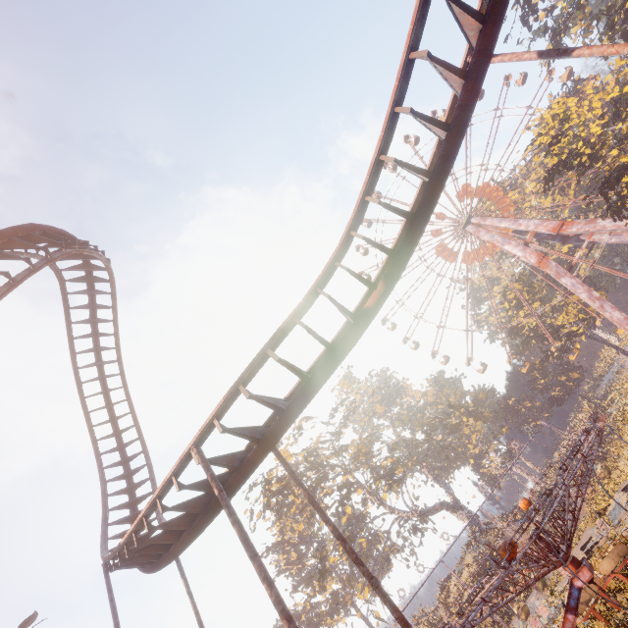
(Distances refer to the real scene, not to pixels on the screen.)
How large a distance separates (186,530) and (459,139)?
11.5 metres

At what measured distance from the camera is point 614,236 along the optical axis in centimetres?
3934

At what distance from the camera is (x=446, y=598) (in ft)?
115

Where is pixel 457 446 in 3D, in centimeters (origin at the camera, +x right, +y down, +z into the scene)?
(2720, 2515, 5941)

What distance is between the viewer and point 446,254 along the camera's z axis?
50.4 meters

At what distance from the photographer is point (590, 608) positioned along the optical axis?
12.2 metres

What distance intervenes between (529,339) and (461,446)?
953 inches

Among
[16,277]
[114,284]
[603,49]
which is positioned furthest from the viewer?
[114,284]

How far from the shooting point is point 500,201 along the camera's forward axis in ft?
154

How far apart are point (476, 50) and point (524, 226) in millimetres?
43637

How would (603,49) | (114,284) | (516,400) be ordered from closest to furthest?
(603,49) → (114,284) → (516,400)

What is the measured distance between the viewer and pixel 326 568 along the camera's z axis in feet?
108

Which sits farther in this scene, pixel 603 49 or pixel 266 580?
pixel 603 49

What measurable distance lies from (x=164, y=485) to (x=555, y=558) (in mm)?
13298

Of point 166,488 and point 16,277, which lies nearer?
point 166,488

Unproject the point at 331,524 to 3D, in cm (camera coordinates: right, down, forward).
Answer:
(37, 456, 681)

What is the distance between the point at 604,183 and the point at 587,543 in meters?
27.3

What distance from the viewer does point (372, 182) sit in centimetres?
653

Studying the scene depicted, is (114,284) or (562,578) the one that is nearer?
(114,284)

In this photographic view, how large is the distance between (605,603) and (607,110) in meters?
71.3

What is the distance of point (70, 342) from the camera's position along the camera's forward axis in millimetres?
16703

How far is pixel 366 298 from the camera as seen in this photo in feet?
28.4

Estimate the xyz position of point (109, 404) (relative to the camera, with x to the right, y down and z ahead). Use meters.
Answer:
(-11.90, 5.28, 18.27)
